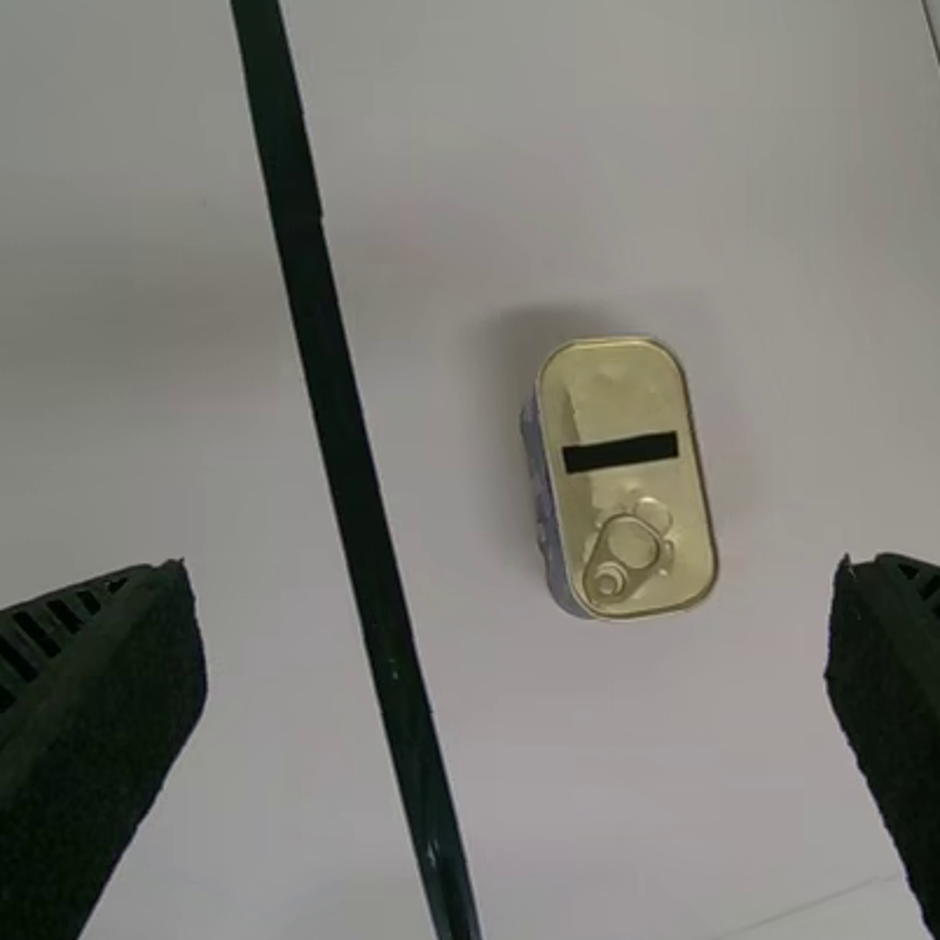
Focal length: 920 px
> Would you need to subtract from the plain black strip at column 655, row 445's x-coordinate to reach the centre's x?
yes
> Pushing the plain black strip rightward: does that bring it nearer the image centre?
no
